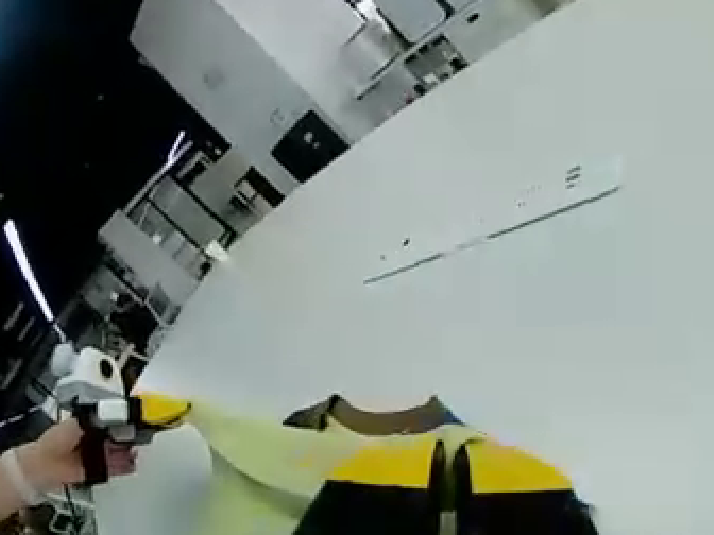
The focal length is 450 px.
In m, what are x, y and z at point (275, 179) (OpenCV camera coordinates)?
(-0.632, -0.652, 3.317)

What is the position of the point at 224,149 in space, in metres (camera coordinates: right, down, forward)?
(-1.110, -0.928, 3.466)

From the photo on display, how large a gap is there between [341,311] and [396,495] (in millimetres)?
410

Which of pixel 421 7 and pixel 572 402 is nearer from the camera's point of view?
pixel 572 402

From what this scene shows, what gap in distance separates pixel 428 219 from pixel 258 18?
2.672m

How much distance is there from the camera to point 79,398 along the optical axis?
1.243ft

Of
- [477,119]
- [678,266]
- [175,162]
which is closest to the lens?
[678,266]

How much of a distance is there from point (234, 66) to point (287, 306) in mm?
2579

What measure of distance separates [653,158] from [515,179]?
0.145 m

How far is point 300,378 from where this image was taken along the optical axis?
0.452m

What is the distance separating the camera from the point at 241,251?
1.443 meters

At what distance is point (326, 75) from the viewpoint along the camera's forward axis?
2725mm

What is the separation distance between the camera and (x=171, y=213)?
5.915 meters

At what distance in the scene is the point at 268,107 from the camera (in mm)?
2829

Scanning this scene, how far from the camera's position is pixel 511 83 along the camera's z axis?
22.95 inches

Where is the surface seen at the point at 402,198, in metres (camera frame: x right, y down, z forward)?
(0.060, -0.091, 0.587)

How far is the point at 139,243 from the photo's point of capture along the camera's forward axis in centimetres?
573.7

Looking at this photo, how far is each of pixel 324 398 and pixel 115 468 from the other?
25.1cm

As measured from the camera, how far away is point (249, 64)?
8.681ft

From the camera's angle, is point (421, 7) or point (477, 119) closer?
point (477, 119)

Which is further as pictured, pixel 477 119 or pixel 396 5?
pixel 396 5

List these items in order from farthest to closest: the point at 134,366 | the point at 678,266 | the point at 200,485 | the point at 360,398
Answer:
the point at 134,366 > the point at 200,485 > the point at 360,398 > the point at 678,266

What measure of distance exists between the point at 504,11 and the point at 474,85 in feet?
4.816
